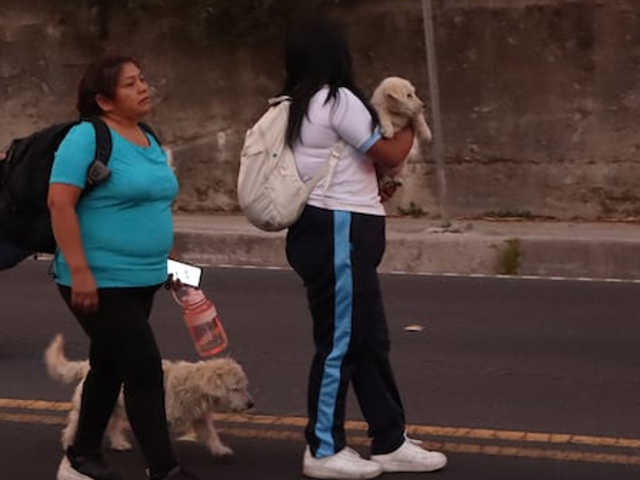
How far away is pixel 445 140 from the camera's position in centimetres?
2657

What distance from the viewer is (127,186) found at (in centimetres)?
1021

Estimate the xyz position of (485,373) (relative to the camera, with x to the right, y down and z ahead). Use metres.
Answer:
(0.81, 0.66, 14.84)

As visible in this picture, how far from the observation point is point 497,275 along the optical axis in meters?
22.5

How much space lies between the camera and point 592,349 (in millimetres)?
15983

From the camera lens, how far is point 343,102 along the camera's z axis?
10675 mm

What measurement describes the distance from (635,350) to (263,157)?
18.0 feet

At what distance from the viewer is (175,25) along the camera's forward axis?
2824 centimetres

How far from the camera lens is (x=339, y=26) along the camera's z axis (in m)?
10.9

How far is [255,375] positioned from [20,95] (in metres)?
14.7

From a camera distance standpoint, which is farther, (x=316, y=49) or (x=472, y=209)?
(x=472, y=209)

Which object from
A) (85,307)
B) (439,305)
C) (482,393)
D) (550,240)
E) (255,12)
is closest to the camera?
(85,307)

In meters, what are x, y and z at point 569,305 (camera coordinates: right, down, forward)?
(1.56, 0.41, 18.86)

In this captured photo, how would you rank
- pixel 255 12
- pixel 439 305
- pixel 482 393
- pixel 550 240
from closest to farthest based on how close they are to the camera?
pixel 482 393 < pixel 439 305 < pixel 550 240 < pixel 255 12

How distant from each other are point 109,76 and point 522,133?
16090 mm

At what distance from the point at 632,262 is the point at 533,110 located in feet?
13.3

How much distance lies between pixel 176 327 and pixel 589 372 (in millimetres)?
3440

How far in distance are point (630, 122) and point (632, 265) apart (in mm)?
3584

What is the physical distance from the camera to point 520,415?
1314cm

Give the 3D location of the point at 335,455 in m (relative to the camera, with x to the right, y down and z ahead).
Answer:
(0.06, 0.79, 11.13)

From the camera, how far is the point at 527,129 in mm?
26159

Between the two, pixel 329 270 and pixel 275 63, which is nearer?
pixel 329 270

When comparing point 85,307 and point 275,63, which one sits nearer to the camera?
point 85,307
